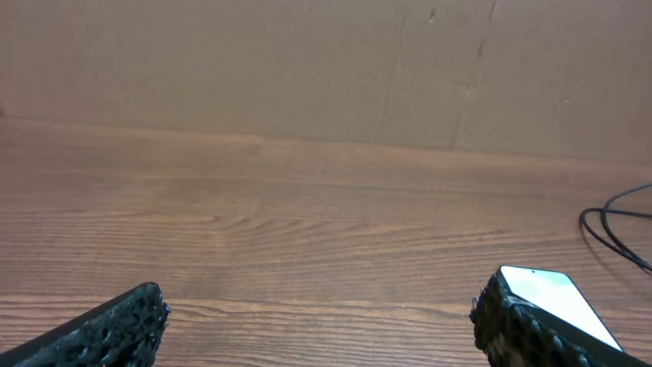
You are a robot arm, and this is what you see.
Question: What's the lateral misalignment of the phone near x=544, y=286 relative to the jaws in m?
Answer: From here, 0.222 meters right.

Question: Along the approach axis only, how far from the fingertips to the phone near x=544, y=286 in m?
Answer: Roughly 0.184 meters ahead of the tips.

